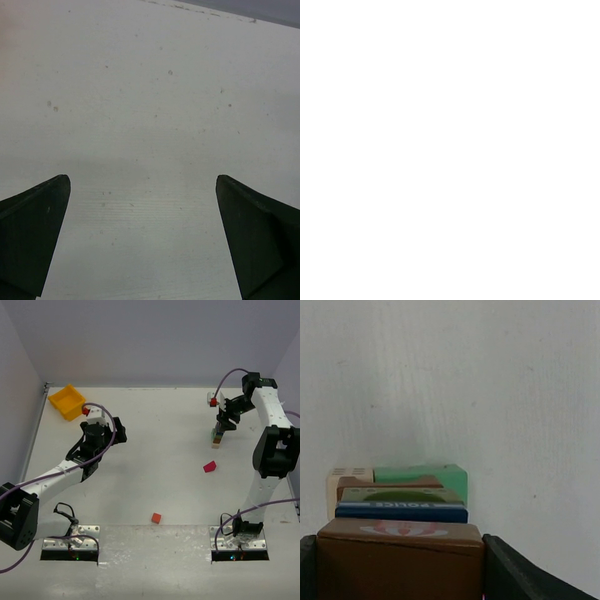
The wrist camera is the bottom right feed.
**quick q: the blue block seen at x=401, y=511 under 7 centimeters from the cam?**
No

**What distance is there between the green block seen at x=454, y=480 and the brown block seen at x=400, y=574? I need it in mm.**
128 millimeters

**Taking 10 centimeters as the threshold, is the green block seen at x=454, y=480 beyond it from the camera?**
Yes

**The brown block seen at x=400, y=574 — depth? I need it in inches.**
5.0 inches

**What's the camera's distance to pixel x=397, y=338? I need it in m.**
0.261 meters

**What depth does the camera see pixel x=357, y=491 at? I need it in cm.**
20.5 centimeters

